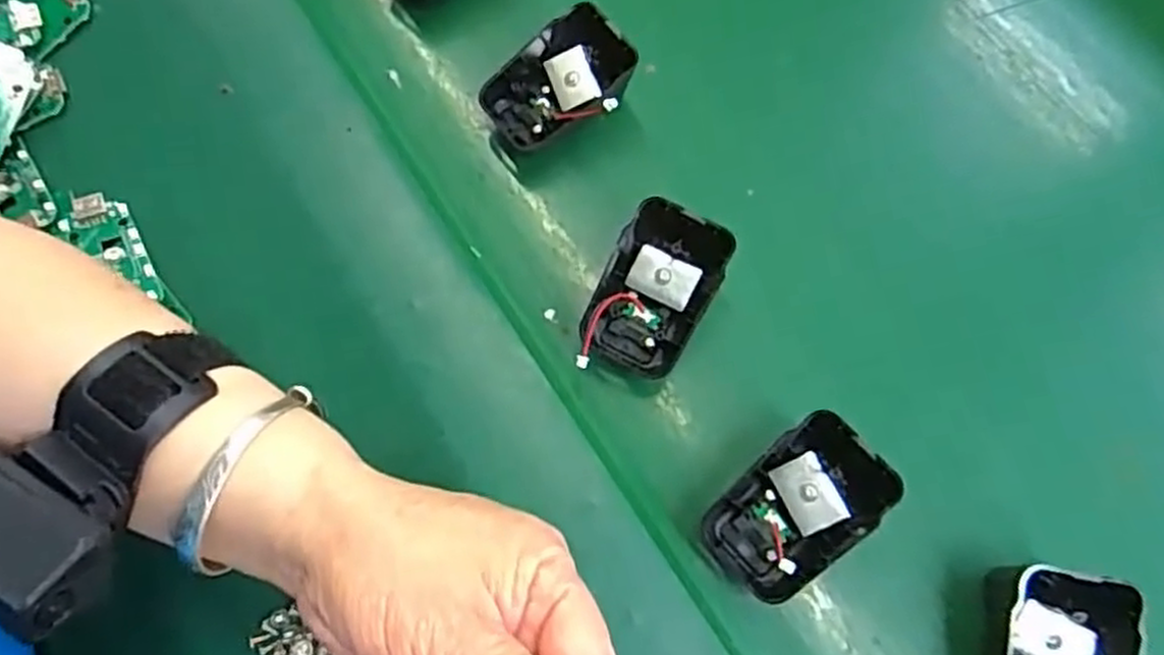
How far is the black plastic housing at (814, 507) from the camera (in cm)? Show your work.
Edge pixels: (728, 579), (864, 443)
Physical size ~ 7.4 cm
Apparent size = sqrt((864 - 728)**2 + (579 - 443)**2) = 192 px
Focal length ~ 800 px
Depth = focal length * physical size / apparent size = 800 * 7.4 / 192 = 30.8 cm
